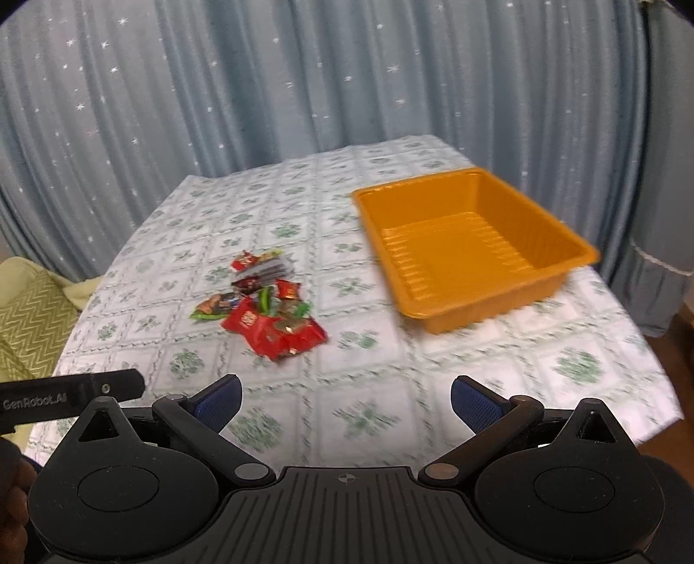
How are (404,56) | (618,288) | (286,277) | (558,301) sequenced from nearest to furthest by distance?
(558,301) < (286,277) < (404,56) < (618,288)

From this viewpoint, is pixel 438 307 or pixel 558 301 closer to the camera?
pixel 438 307

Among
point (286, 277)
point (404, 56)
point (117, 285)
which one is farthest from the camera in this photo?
point (404, 56)

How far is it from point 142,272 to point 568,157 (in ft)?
4.691

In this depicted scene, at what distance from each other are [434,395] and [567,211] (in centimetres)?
129.0

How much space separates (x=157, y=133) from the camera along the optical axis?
2.654ft

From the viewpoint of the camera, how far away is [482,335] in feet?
0.992

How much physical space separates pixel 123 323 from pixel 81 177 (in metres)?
0.905

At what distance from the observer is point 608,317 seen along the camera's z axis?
27.3 cm

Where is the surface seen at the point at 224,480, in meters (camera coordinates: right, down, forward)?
(-0.025, 0.036, 0.056)

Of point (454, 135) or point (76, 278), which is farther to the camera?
point (76, 278)

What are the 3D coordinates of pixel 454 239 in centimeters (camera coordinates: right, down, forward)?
(15.3, -8.6, 43.3)

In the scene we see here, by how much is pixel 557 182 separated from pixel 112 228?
177.7 cm

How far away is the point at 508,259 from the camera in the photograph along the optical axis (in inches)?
14.88

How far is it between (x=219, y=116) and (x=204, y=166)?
17.3cm

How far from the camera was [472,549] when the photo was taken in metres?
0.037

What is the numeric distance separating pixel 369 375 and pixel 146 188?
1.052m

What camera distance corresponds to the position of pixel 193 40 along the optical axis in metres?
0.633

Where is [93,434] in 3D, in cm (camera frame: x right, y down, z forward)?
(-6.7, 3.5, 6.1)

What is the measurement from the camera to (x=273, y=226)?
557mm

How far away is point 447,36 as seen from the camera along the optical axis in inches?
27.81

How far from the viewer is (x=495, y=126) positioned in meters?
0.890

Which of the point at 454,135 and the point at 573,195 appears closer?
the point at 454,135
